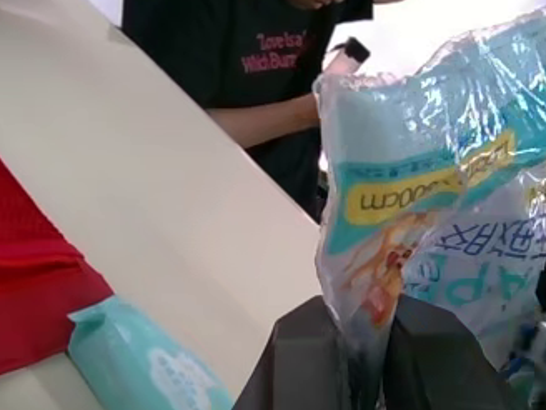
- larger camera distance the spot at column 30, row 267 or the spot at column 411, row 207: spot at column 30, row 267
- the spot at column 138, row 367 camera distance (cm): 27.2
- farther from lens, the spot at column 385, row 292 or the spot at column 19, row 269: spot at column 19, row 269
